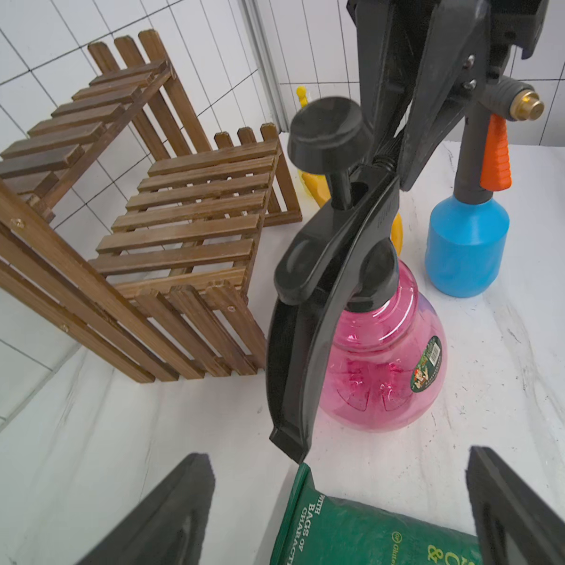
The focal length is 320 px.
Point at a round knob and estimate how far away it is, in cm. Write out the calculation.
Location: (330, 136)
Opposite edges: (289, 135), (372, 135)
Apparent size = 372 − 289 = 83 px
Real size ≈ 2.9 cm
Distance from the camera = focal length × real size / apparent size = 320 × 2.9 / 83 = 11.2 cm
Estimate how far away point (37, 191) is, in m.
0.230
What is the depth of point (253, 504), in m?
0.317
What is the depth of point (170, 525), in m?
0.072
